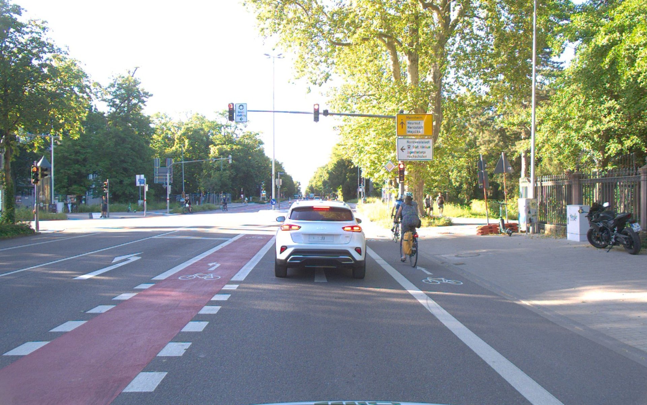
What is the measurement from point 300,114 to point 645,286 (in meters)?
19.7

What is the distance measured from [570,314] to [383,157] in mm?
20834

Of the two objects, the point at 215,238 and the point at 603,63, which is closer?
the point at 603,63

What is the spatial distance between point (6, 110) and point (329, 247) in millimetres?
17265

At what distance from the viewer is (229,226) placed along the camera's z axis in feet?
91.8

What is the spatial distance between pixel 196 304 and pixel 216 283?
2023 mm

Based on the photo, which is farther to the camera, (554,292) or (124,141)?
(124,141)

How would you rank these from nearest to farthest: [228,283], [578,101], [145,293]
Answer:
[145,293]
[228,283]
[578,101]

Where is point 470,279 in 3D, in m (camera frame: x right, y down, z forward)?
(2.90, 1.56, 11.16)

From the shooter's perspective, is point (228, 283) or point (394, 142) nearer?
point (228, 283)

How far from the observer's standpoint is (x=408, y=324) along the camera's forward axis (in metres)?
6.85

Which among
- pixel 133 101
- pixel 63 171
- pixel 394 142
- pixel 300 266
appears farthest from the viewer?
pixel 133 101

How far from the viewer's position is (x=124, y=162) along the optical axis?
69146mm

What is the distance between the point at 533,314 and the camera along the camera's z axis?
7663 mm

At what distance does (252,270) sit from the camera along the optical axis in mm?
11694

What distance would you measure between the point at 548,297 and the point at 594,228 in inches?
252

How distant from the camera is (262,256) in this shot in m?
14.7

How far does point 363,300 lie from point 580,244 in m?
9.29

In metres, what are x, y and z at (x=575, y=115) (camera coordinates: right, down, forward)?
(8.91, -2.89, 19.64)

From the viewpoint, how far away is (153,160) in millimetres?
70966

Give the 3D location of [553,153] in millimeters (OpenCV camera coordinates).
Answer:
(8519, -1644, 20608)

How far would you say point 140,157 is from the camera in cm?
6902

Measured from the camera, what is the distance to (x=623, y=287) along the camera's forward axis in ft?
30.1
